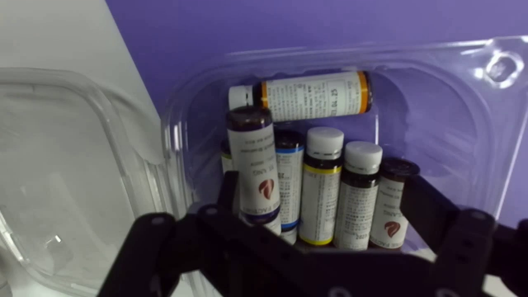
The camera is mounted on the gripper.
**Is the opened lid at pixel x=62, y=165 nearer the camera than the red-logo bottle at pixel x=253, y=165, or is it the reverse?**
red-logo bottle

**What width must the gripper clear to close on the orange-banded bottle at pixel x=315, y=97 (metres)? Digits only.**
0.023

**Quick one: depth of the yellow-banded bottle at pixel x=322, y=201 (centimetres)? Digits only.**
18.5

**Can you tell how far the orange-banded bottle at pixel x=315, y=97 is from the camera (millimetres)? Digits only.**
158

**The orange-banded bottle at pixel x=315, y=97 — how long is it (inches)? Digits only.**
3.0

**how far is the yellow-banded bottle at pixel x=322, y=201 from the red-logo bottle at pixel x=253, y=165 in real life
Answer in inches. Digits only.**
2.3

